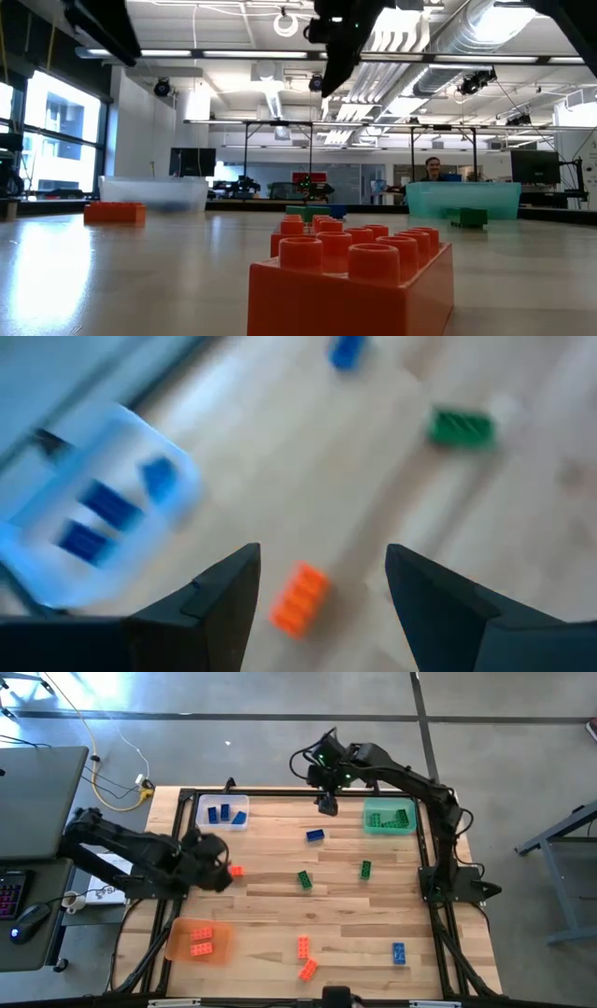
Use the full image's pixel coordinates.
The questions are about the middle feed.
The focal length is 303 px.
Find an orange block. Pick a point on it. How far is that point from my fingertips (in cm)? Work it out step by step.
Where the fingertips would meet: at (328, 559), depth ≈ 11.0 cm
Orange block: at (300, 599), depth ≈ 29.4 cm
Ahead = object depth − fingertip depth = 29.4 − 11.0 = 18.4 cm
Right of the fingertips ≈ -1.0 cm
Down from the fingertips ≈ 7.1 cm
Distance = √(ahead² + right² + down²) = √(18.4² + (-1.0)² + 7.1²) = 19.7 cm
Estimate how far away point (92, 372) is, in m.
0.470
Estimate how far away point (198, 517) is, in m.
0.353
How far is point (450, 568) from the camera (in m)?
0.305
